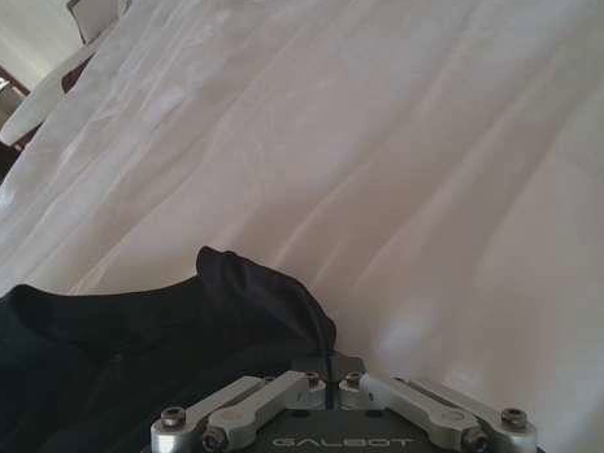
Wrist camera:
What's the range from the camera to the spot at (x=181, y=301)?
Roughly 31.1cm.
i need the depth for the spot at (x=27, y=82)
405.8cm or so.
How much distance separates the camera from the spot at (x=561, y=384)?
I'd say 15.8cm.
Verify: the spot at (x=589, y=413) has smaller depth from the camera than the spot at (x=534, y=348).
yep
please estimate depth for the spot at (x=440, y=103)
I'd estimate 29.8cm.
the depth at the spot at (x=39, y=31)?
About 371.8cm.
